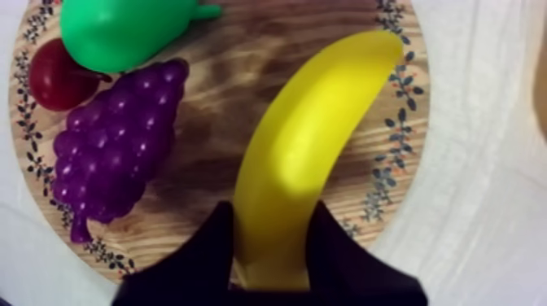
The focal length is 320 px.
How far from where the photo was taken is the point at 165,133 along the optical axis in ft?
0.54

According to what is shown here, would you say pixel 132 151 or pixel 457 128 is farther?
pixel 457 128

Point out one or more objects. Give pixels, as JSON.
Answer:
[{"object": "banana", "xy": [313, 146]}]

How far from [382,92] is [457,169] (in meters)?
0.09

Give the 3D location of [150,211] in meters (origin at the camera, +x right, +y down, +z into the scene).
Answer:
(-0.092, 0.040, 0.204)

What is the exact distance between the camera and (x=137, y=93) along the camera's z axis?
156mm

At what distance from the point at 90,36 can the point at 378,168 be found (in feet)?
0.61

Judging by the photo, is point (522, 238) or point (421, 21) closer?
point (421, 21)

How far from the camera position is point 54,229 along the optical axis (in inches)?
7.86

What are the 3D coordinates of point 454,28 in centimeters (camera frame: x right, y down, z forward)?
(12.4, -9.0, 19.0)

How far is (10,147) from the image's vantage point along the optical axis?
0.19 metres

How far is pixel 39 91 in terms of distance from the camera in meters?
0.14

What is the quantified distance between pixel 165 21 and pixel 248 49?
0.06 m

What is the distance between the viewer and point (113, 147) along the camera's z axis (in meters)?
0.15

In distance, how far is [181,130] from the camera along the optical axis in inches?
7.64

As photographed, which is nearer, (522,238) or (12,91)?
(12,91)

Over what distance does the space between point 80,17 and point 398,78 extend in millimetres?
188

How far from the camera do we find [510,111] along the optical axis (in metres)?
0.21
